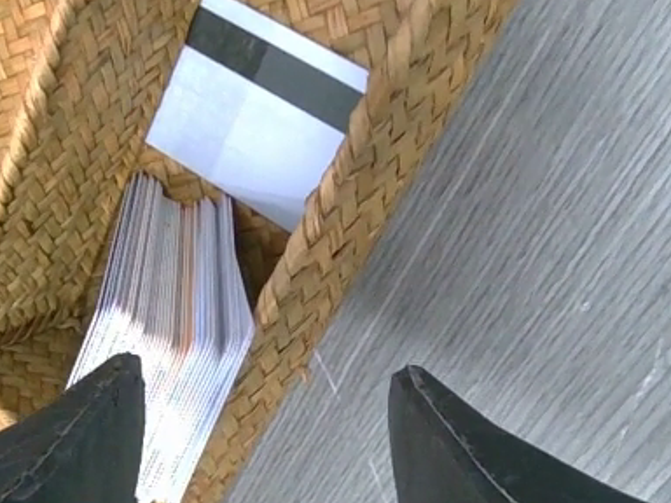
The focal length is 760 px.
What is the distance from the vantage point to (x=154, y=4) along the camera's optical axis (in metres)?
0.211

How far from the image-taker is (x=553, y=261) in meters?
0.211

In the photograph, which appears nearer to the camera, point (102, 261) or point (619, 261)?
point (619, 261)

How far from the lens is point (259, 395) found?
0.682 feet

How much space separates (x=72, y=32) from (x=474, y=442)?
0.145 metres

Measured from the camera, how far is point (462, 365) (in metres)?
0.226

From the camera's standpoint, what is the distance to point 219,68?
0.762 ft

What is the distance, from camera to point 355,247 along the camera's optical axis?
0.635 ft

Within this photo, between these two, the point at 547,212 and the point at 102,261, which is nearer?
the point at 547,212

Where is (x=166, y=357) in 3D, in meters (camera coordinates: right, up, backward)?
(-0.040, -0.025, -0.175)

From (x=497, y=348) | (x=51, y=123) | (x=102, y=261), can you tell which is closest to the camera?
(x=51, y=123)

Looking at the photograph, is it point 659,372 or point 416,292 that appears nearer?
point 659,372

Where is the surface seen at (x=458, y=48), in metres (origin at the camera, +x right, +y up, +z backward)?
(0.027, 0.045, -0.171)

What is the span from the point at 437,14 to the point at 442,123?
0.043 meters

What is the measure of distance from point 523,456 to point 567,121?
0.126m

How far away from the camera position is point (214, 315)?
0.181 meters

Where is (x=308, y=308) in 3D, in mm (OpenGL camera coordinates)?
(-7, -15, -196)

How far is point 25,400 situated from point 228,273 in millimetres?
84

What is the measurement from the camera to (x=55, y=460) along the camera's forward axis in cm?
9.0

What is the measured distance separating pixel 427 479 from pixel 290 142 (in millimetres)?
137

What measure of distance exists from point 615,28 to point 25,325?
0.198 metres

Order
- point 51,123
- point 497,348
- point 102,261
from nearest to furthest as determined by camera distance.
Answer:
point 51,123
point 497,348
point 102,261

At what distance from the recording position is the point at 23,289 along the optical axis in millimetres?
235
